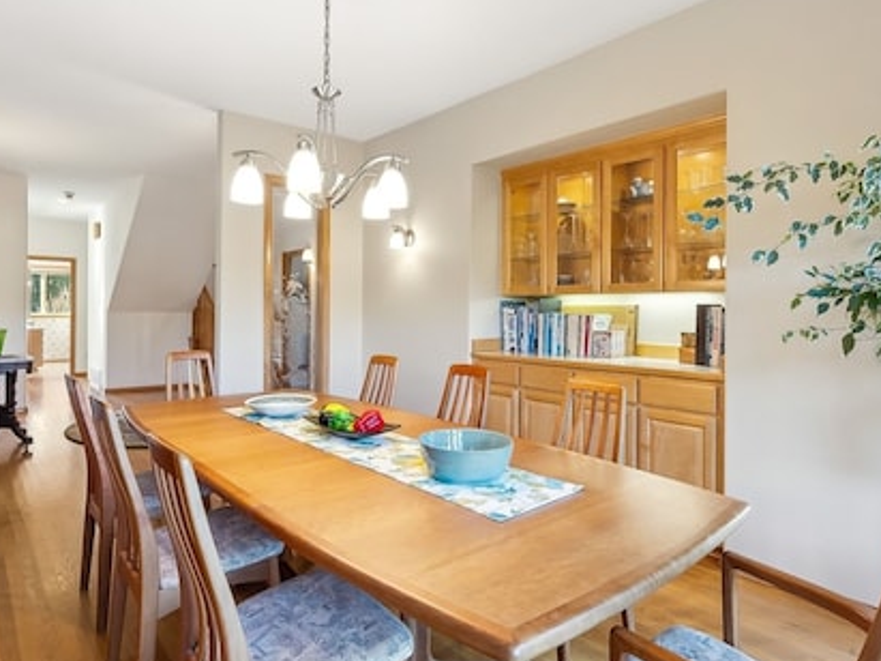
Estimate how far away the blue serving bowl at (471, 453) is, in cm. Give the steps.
Edge pixels: (423, 454), (512, 454)
Actual size ≈ 23.7 cm
Size in the image = 512 − 423 = 89 px
Focal length ≈ 580 px
Depth = focal length × actual size ÷ size in the image = 580 × 23.7 ÷ 89 = 154.4 cm
